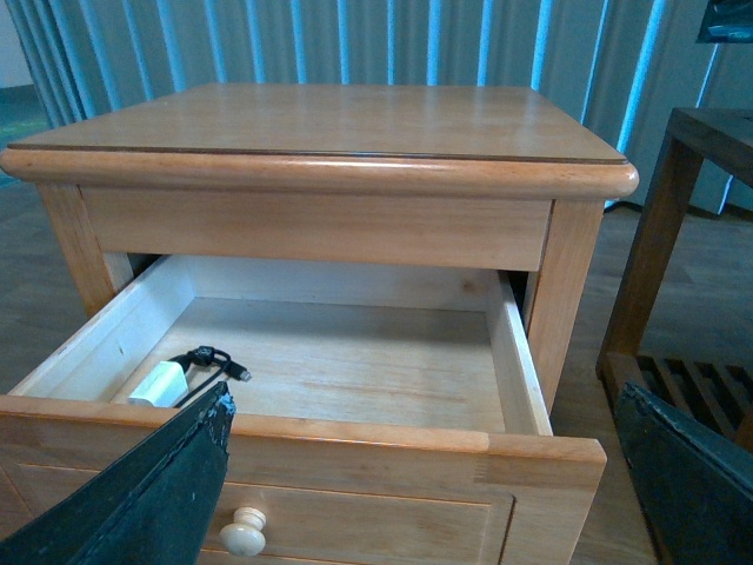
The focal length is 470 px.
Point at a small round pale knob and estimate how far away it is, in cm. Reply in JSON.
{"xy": [241, 536], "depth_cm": 25.2}
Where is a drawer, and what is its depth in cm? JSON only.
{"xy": [393, 441], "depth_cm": 23.1}
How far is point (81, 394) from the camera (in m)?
0.358
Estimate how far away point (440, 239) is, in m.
0.365
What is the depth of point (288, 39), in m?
1.524
